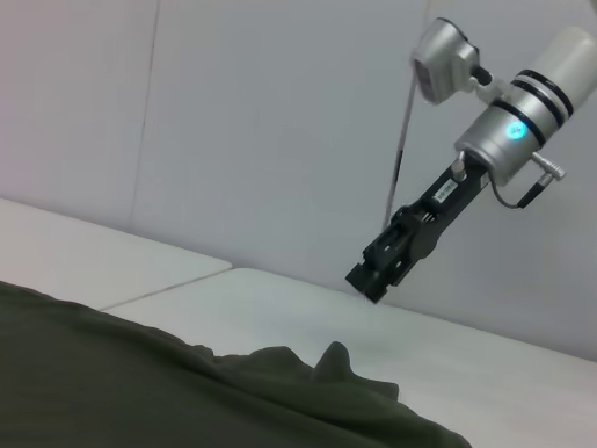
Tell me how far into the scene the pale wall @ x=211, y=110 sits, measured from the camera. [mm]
~958 mm

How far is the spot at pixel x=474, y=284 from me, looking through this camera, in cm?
~85 cm

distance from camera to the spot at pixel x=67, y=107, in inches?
~41 in

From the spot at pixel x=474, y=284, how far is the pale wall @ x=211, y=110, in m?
~0.41 m

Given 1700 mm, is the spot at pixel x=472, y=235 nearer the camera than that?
yes

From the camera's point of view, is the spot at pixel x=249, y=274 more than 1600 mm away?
no

